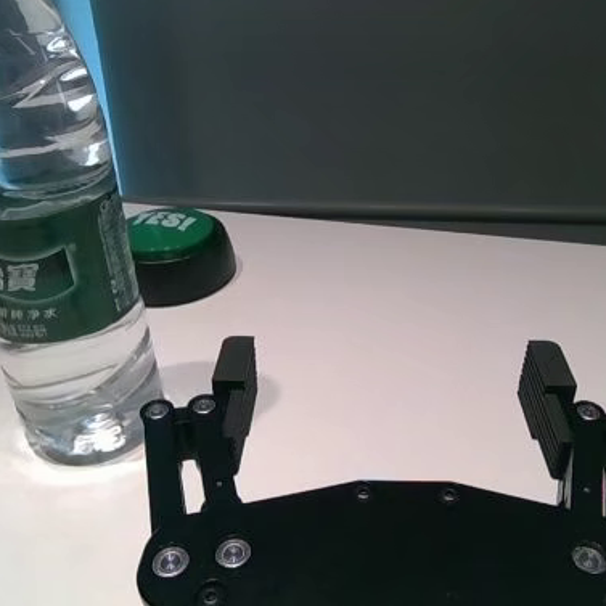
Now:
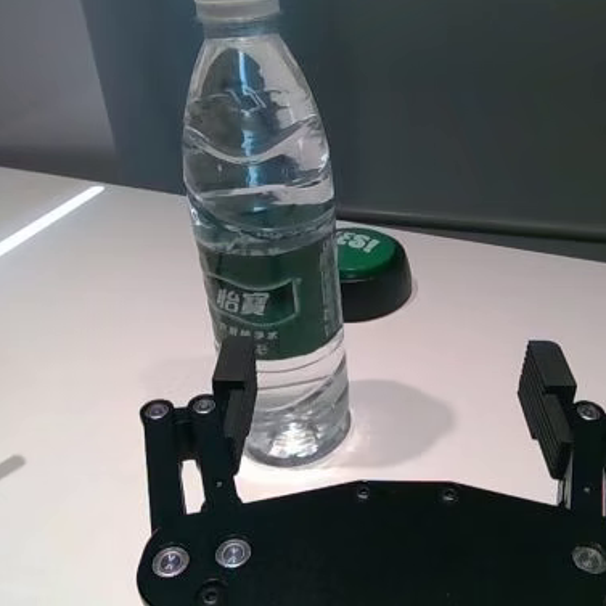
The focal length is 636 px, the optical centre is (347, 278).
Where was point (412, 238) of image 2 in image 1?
[235, 217]
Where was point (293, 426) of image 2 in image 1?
[99, 417]
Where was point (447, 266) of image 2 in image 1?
[276, 242]
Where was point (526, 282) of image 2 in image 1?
[352, 253]
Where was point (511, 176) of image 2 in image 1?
[348, 161]
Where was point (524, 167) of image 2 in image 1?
[359, 152]
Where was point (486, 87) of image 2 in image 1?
[316, 73]
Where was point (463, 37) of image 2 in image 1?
[289, 22]
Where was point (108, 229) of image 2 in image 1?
out of view
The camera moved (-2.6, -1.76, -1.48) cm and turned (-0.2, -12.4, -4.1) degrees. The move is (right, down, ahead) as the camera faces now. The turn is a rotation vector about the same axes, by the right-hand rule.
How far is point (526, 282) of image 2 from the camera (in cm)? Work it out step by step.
In image 1: (352, 253)
Lens distortion: small
Corrected for the turn = (352, 253) rotated by (0.2, 12.4, 4.1) degrees = (494, 256)
Disparity in x = 494 - 526 = -32 px
Pixels from centre = 494 - 347 = 147 px
Depth = (focal length * move right - pixels from centre * move ahead) / disparity = (636 * (-2.6) - 147 * (-1.48)) / (-32) = (-1653.6 - (-217.56)) / (-32) = -1436.04 / (-32) = 44.9 cm
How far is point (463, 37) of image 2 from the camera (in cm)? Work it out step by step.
In image 1: (289, 22)
Lens distortion: small
Corrected for the turn = (289, 22) rotated by (0.2, 12.4, 4.1) degrees = (446, 19)
Disparity in y = 19 - 37 = -18 px
Pixels from centre = 19 - 278 = -259 px
Depth = (focal length * move down - pixels from centre * move ahead) / disparity = (636 * (-1.76) - (-259) * (-1.48)) / (-18) = (-1119.36 - 383.32) / (-18) = -1502.68 / (-18) = 83.5 cm
